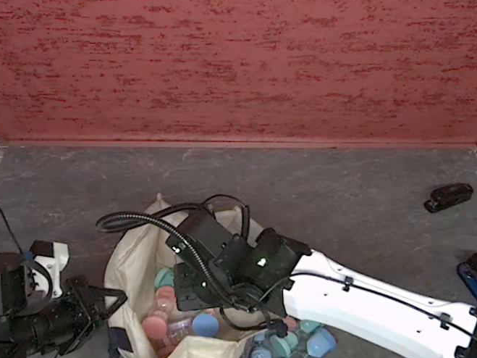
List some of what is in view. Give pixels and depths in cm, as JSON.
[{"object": "small black device", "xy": [443, 197], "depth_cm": 110.0}]
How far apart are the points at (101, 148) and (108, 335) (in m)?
0.62
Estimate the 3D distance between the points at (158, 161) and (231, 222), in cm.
41.8
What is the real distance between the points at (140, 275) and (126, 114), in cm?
48.6
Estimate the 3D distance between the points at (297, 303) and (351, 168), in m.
0.71
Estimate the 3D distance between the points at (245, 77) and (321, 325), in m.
0.68
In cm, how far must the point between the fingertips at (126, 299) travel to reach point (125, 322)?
3.4
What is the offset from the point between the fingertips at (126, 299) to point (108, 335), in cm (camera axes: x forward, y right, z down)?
-4.9, -1.6, 3.9
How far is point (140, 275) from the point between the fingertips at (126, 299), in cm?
8.4
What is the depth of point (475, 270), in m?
0.98
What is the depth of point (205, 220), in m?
0.61
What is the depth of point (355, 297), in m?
0.53
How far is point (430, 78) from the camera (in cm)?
111.8
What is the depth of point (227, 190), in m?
1.15
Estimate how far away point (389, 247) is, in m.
1.06
